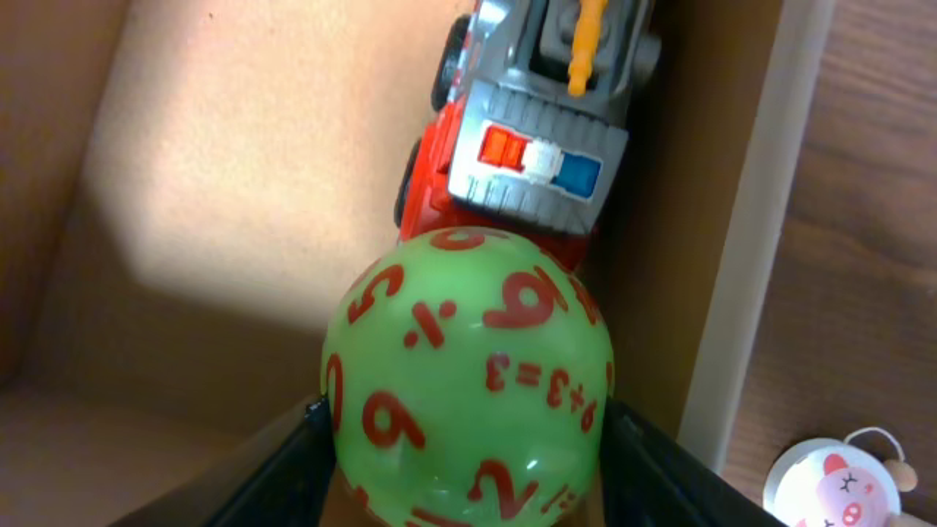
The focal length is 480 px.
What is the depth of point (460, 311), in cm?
8.3
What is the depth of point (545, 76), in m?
0.115
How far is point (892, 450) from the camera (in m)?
0.200
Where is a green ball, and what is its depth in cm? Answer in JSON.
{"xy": [466, 356], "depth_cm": 8.0}
